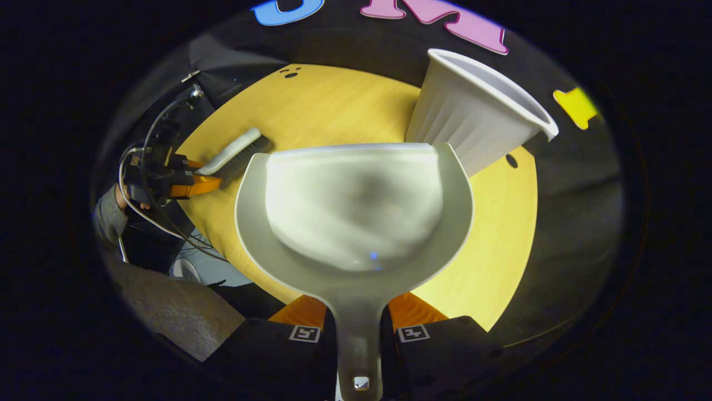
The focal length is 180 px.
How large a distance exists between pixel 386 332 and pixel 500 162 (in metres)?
0.483

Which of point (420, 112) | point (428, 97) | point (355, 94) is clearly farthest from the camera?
point (355, 94)

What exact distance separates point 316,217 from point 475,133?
0.694 feet

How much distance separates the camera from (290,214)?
15.9cm

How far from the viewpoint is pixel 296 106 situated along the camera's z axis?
1.259 ft

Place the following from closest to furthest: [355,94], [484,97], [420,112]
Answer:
[484,97], [420,112], [355,94]

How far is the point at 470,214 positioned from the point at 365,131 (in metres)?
0.306

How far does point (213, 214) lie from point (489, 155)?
50.0 centimetres

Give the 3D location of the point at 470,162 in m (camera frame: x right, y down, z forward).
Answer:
(0.171, -0.071, 0.221)

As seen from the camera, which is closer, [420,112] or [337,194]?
[337,194]

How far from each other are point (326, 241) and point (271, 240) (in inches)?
1.97

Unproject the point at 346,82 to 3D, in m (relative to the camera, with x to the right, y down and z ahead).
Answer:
(-0.032, -0.434, 0.431)

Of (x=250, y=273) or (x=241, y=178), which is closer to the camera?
(x=250, y=273)

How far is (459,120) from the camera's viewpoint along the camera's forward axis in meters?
0.165

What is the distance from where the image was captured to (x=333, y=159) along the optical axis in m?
0.165

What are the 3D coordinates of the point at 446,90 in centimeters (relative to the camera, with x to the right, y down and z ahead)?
(10.3, -14.9, 14.5)

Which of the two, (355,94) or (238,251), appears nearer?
(238,251)

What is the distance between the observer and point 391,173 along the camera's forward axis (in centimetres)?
16.2

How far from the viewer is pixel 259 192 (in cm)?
15.6

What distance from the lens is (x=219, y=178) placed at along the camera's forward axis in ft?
0.846

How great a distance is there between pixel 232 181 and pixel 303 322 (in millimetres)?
354

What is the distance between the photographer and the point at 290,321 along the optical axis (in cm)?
7.6

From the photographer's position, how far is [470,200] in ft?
0.402
